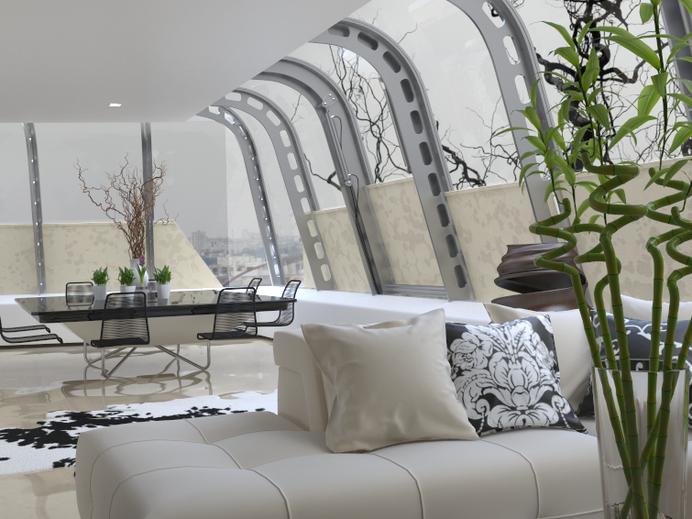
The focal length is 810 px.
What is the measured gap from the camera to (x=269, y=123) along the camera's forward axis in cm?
1007

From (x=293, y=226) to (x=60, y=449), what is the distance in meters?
6.46

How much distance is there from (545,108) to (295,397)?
341 cm

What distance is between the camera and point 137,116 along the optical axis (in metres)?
9.63

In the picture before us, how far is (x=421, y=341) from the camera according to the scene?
321cm

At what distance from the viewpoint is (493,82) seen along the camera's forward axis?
650 centimetres

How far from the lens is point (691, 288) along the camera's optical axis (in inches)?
211

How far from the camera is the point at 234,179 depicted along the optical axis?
38.3 feet

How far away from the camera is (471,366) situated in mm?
3287

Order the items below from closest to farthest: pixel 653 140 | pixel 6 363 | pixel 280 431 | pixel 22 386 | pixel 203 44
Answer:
1. pixel 280 431
2. pixel 653 140
3. pixel 203 44
4. pixel 22 386
5. pixel 6 363

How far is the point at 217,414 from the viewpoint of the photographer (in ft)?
20.1

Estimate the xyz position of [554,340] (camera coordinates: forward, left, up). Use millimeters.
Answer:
(3539, -890, -347)

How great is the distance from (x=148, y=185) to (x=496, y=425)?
907 centimetres

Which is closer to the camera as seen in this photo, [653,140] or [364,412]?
[364,412]

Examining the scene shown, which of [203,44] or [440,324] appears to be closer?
[440,324]

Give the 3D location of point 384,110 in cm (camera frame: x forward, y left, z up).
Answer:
(811, -38, 149)

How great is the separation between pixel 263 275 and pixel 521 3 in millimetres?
7133

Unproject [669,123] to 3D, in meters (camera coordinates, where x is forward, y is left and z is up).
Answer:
(5.15, -2.02, 0.85)

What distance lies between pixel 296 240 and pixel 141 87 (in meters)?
3.86

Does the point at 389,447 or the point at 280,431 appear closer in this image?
the point at 389,447

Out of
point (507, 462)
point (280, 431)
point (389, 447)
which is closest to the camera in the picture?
point (507, 462)

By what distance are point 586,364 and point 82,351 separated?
27.2 ft

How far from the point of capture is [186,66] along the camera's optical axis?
716 cm
